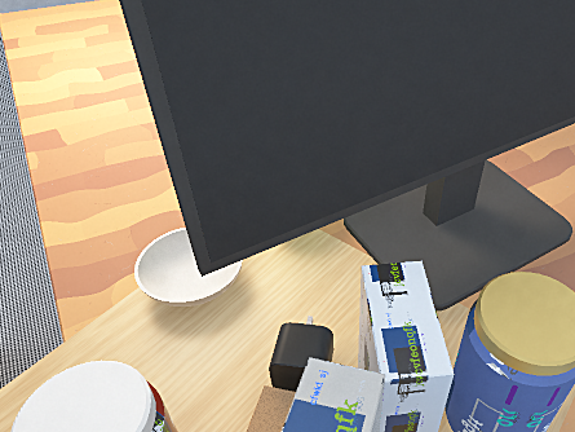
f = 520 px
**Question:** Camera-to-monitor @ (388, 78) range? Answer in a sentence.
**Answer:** Looking through the camera, the monitor @ (388, 78) is about 38.6 cm away.

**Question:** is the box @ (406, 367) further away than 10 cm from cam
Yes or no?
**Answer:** Yes

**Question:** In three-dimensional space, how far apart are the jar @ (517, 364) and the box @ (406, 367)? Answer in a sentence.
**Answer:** Measured in 3D, the distance from the jar @ (517, 364) to the box @ (406, 367) is 7.9 cm.

